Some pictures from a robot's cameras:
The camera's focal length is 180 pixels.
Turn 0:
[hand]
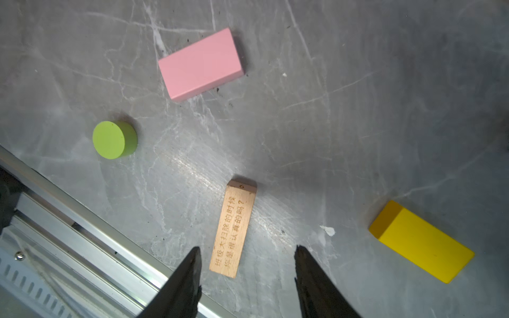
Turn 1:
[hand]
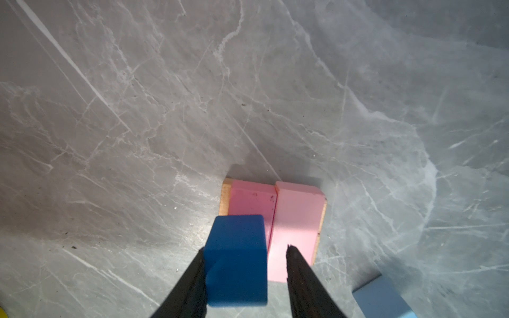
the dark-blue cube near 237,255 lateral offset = 0.004 m left
